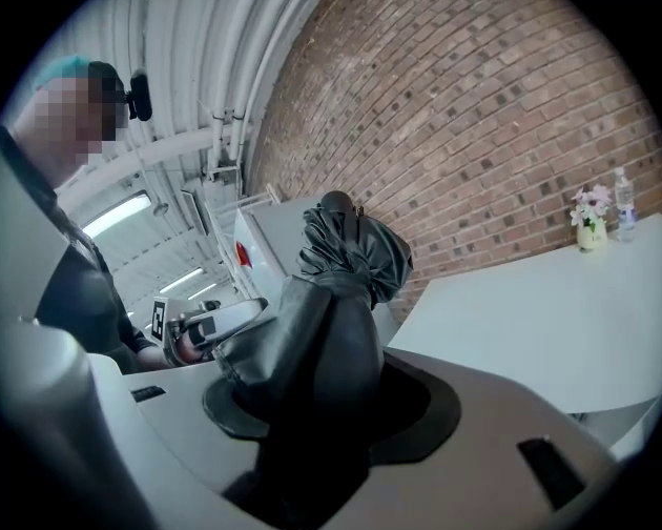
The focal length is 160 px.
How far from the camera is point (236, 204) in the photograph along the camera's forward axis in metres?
1.231

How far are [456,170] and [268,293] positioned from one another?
43.41 inches

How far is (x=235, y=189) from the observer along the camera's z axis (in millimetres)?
1839

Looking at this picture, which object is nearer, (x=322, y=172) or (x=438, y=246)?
(x=438, y=246)

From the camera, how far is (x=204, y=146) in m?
1.056

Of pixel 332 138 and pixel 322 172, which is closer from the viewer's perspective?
pixel 332 138

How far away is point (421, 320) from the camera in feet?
1.830

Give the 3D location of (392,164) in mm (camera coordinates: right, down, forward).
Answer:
(296, -485, 667)

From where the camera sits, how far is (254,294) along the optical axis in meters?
1.078

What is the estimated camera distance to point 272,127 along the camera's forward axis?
3.585ft

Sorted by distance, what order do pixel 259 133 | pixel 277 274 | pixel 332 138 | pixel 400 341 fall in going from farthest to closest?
pixel 259 133 > pixel 332 138 > pixel 277 274 > pixel 400 341

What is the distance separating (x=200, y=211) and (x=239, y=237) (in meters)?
1.785

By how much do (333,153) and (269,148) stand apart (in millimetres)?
830

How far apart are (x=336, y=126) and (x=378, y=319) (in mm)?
1201

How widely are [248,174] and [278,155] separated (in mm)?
856

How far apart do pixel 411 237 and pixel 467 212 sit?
11.70 inches

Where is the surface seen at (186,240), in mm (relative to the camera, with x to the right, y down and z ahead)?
(-2529, -440, 2200)

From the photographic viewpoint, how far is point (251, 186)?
186.9cm

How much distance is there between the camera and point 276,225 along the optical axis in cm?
74.0

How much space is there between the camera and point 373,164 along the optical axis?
0.732 metres

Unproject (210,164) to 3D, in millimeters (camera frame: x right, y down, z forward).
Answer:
(-1292, -1085, 1300)

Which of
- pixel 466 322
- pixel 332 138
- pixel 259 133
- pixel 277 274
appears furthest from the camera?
pixel 259 133

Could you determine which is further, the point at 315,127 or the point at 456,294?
the point at 315,127
